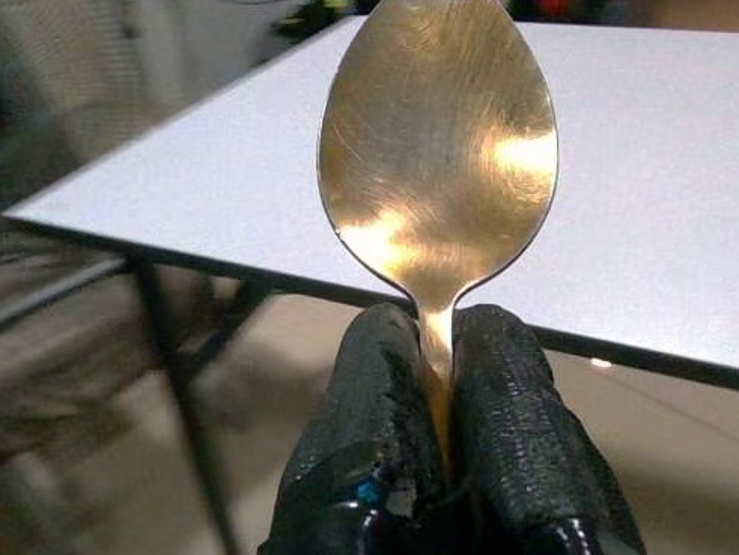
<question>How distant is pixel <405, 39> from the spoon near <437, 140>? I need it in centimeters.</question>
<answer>2.1</answer>
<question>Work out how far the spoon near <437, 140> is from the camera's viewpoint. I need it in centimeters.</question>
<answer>11.3</answer>
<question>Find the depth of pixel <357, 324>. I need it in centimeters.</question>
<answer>9.5</answer>
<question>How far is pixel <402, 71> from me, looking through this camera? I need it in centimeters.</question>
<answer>11.5</answer>
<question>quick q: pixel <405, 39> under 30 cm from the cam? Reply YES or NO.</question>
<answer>YES</answer>
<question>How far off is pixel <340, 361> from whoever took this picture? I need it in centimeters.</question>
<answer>8.3</answer>
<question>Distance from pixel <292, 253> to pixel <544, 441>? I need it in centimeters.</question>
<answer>34.9</answer>
